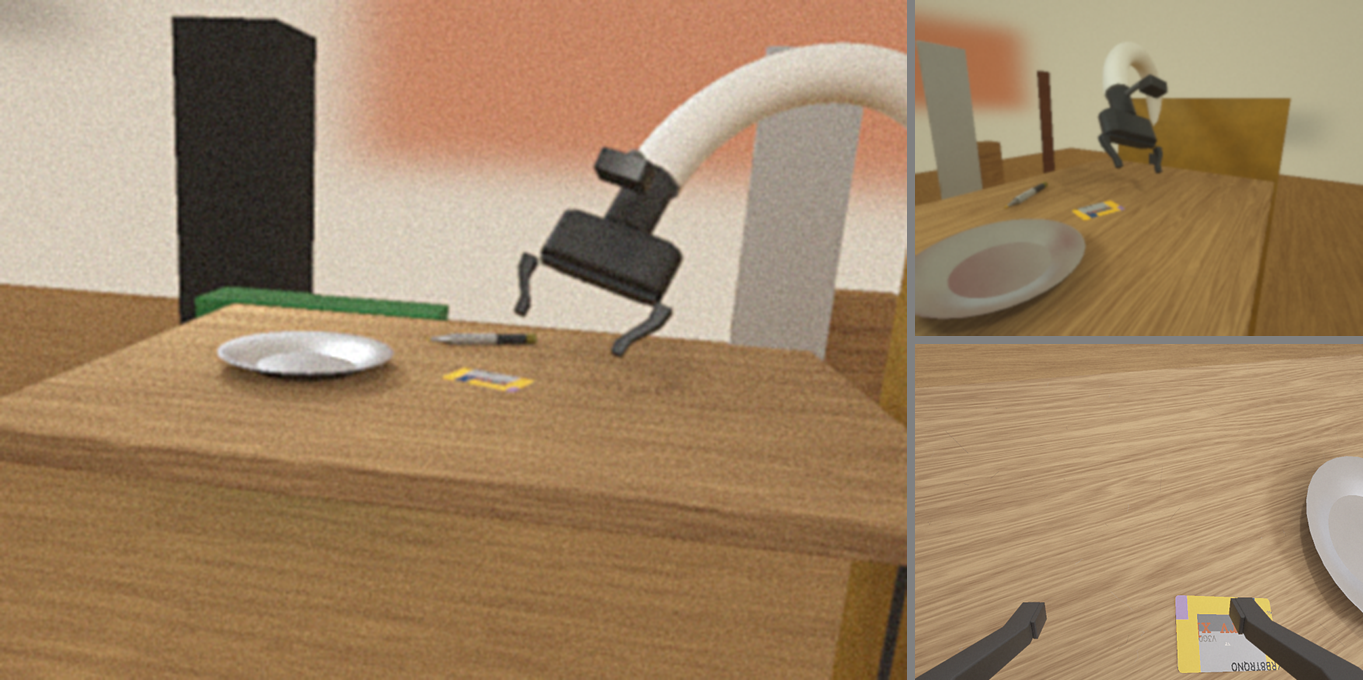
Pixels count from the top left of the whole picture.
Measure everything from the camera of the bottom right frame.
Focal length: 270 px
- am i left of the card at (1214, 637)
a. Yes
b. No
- a.
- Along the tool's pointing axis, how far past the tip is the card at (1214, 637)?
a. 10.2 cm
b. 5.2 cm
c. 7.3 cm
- b.
